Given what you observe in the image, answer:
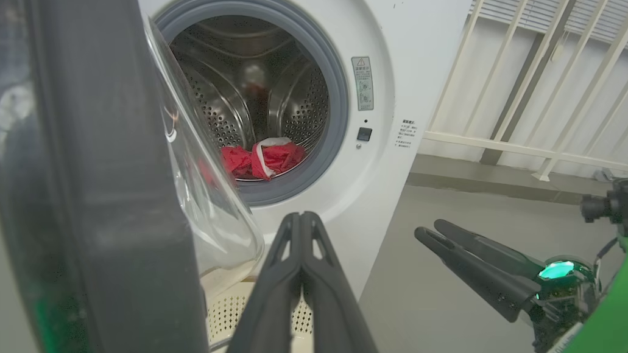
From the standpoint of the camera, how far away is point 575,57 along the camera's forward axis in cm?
140.7

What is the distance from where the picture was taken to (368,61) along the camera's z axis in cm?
45.6

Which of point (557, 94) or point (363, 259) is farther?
point (557, 94)

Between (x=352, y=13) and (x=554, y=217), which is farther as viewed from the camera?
(x=554, y=217)

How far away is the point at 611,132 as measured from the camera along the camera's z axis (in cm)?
162.7

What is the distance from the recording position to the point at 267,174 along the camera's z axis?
0.58m

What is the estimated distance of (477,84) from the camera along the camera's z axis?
1.56 metres

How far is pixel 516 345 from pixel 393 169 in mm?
644

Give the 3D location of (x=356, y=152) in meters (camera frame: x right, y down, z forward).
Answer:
(0.074, -0.041, 0.526)

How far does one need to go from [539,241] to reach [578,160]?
2.494 feet

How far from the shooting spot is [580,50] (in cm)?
138.6

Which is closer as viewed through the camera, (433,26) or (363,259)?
(433,26)

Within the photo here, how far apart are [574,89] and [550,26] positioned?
401 mm

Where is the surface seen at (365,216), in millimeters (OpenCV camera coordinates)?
(100, 80, 573)

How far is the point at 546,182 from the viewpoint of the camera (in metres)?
1.66

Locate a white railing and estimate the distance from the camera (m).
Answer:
(550, 81), 1.538 m

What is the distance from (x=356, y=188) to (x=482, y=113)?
1416 millimetres

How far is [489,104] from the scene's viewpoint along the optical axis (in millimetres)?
1642
